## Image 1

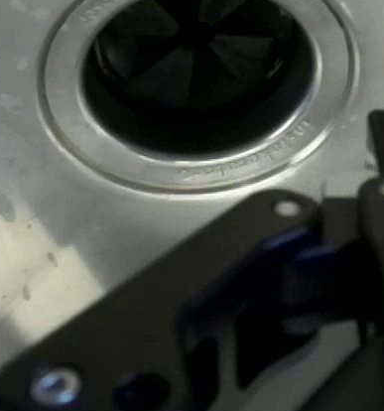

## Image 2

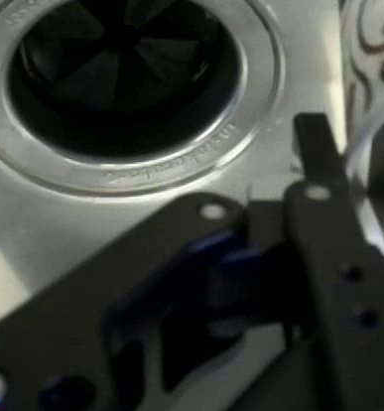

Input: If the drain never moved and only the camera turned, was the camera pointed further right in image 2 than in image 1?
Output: yes
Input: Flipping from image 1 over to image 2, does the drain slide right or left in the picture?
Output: left
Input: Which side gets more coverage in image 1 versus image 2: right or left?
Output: left
